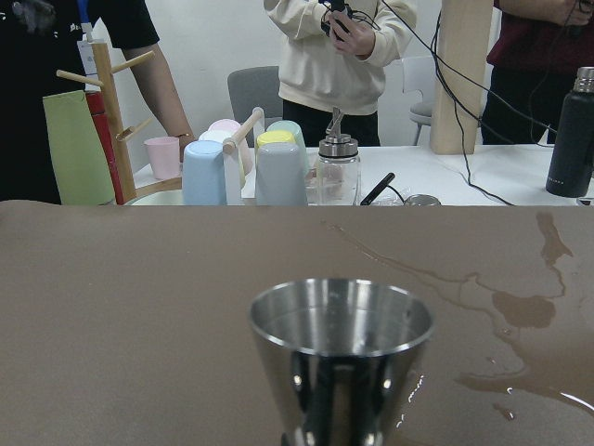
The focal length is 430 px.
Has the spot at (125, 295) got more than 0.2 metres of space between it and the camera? yep
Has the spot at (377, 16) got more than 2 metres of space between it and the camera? nope
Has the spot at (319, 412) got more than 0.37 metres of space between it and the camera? nope
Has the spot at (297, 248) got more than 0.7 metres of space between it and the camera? nope
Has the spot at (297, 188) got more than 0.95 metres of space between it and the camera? nope
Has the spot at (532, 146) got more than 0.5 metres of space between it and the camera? yep
